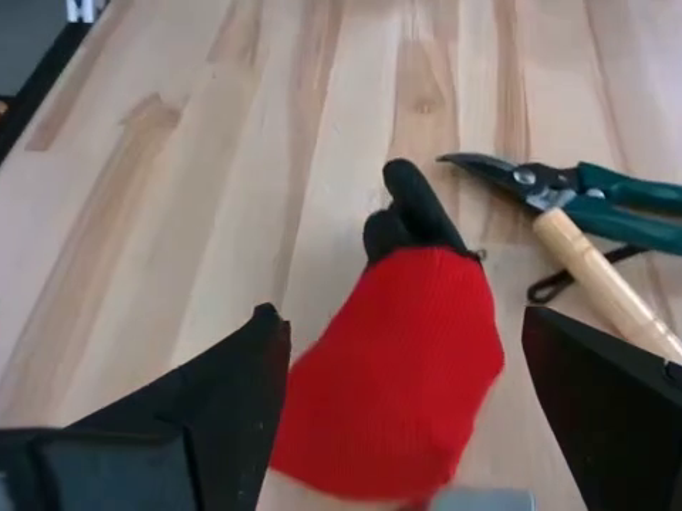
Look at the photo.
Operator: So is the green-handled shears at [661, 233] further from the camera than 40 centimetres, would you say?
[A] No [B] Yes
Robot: A
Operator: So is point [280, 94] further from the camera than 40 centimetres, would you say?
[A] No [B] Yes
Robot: A
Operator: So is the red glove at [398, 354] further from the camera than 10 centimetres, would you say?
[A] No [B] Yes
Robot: B
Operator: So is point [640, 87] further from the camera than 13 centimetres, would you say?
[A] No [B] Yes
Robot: B
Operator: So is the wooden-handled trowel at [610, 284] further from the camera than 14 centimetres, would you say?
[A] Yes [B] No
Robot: A
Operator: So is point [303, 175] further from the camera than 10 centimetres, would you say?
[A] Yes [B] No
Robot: A
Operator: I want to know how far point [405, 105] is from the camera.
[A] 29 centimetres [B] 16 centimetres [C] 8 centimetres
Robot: A
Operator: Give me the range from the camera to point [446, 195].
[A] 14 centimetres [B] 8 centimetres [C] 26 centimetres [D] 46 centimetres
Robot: C
